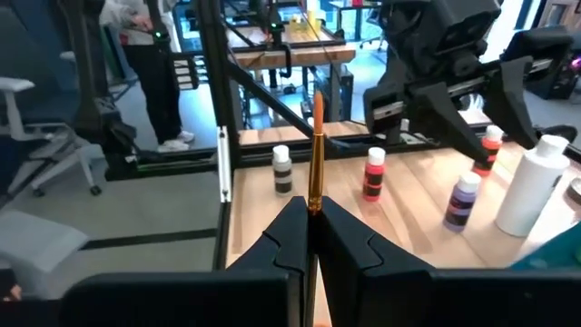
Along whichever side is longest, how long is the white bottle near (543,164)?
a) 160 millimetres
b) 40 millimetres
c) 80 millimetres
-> a
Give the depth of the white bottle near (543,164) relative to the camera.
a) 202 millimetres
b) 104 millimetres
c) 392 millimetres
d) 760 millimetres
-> c
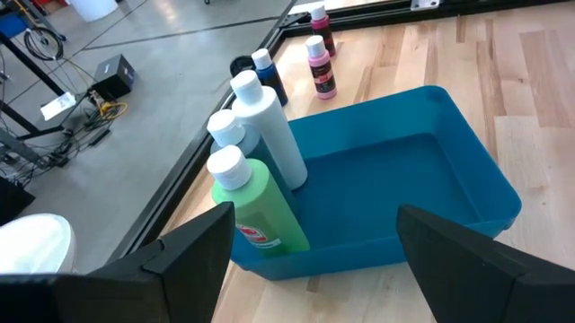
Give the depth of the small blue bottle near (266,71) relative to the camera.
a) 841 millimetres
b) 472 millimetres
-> b
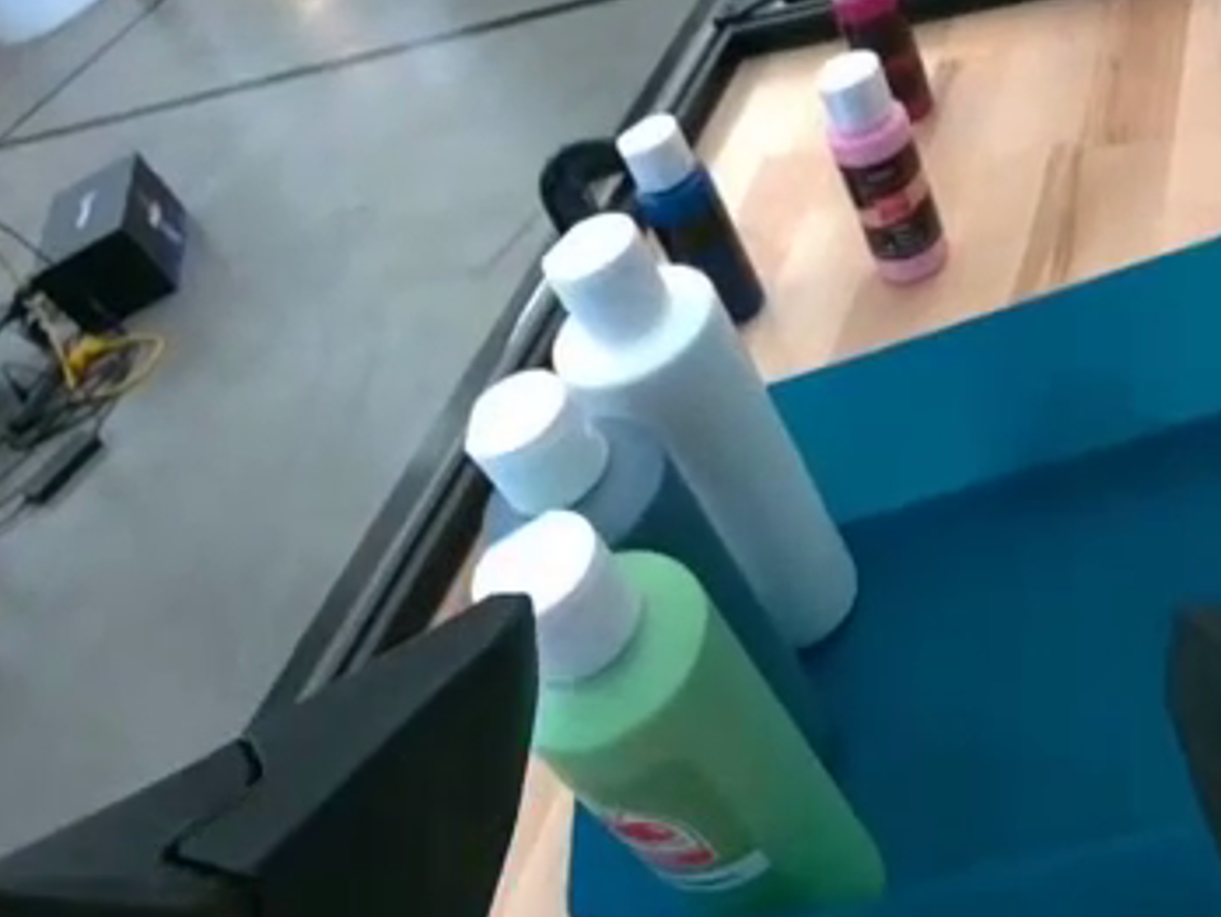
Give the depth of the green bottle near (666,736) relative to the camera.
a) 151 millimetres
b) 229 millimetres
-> b
